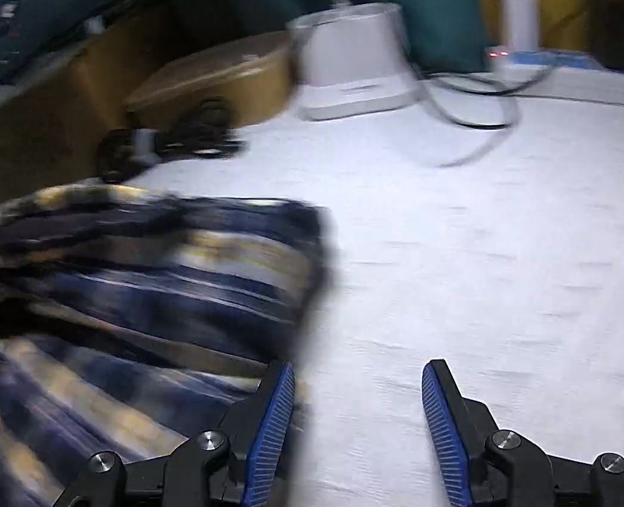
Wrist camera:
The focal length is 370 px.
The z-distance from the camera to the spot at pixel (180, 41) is 35.0 centimeters.
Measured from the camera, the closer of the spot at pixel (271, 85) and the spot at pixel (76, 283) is the spot at pixel (76, 283).
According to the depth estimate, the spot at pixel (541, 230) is 13.8 centimeters from the camera.
